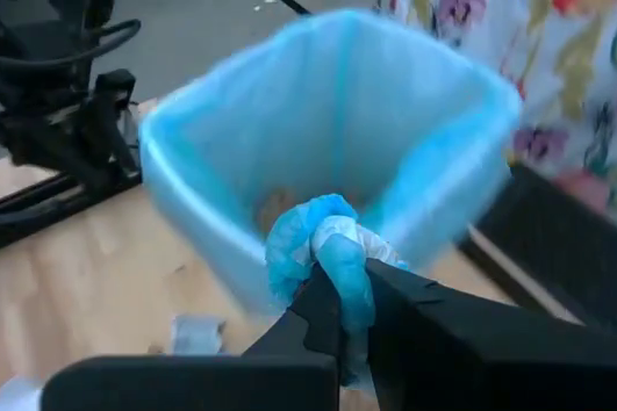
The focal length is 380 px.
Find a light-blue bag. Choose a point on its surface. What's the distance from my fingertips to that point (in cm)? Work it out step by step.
Where the fingertips would meet: pixel (343, 275), depth ~ 10.9 cm
Light-blue bag: pixel (281, 128), depth ~ 34.5 cm
Forward = object depth - fingertip depth = 34.5 - 10.9 = 23.6 cm
Right of the fingertips ~ -3.3 cm
Down from the fingertips ~ -9.5 cm
Total distance = sqrt(forward**2 + right**2 + down**2) = sqrt(23.6**2 + (-3.3)**2 + (-9.5)**2) = 25.7 cm
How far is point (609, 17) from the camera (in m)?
0.884
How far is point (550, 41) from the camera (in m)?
1.021
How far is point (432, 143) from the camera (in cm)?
25.3
